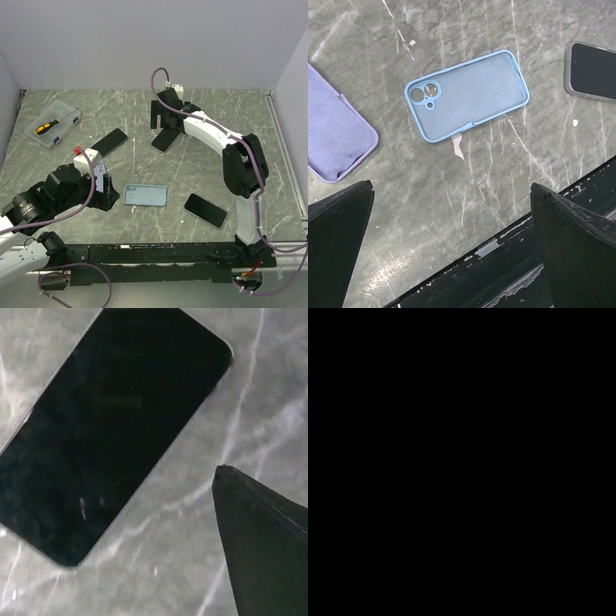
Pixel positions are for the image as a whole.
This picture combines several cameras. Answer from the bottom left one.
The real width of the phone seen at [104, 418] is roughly 7.0 cm.
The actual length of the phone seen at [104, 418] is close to 14.8 cm.
